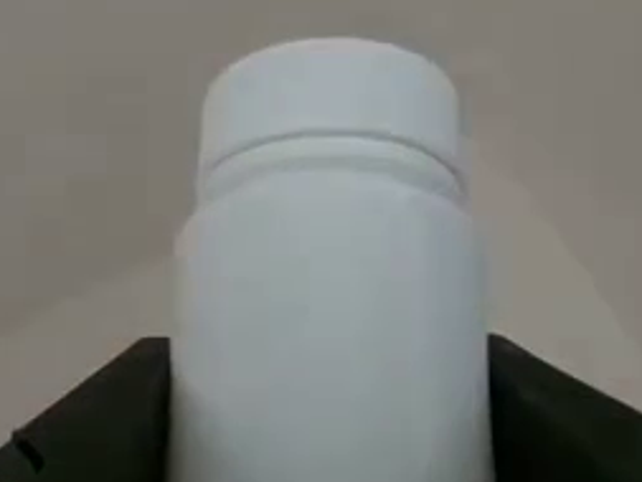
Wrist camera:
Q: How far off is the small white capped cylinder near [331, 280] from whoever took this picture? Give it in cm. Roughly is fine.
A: About 9 centimeters.
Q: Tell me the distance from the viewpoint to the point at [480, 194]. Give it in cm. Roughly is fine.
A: About 26 centimeters.
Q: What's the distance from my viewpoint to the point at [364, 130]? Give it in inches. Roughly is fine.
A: About 4 inches.
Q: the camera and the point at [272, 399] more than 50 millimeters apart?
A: Yes.
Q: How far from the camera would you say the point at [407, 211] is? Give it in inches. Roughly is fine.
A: About 4 inches.
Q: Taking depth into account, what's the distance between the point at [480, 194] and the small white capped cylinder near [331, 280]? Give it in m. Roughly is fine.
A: About 0.18 meters.
